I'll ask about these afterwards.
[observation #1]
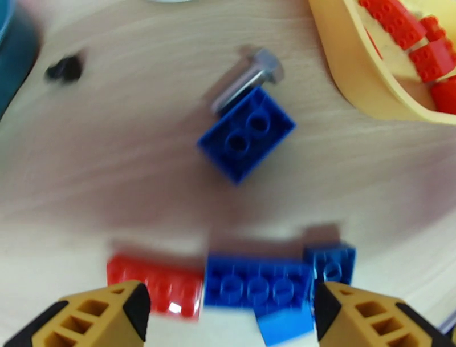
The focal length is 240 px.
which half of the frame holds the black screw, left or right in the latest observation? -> left
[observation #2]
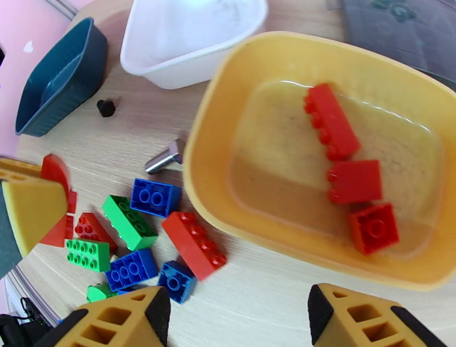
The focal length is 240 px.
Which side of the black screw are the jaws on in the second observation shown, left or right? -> right
